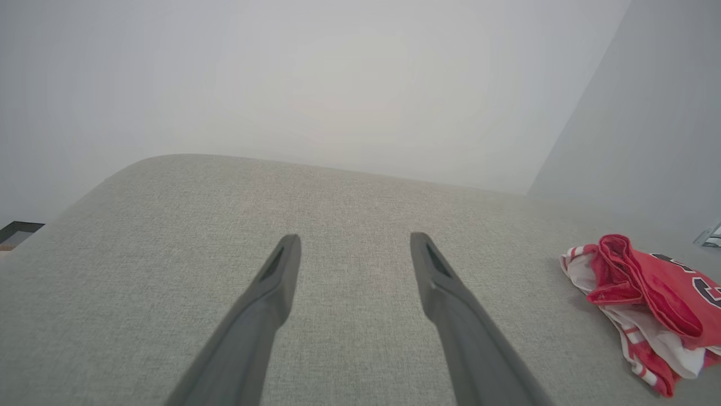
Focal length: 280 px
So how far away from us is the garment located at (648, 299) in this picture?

Roughly 22.6 centimeters.

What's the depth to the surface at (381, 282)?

Depth: 25.7 centimeters.

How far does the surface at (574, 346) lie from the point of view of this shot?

I'd estimate 23.5 centimeters.

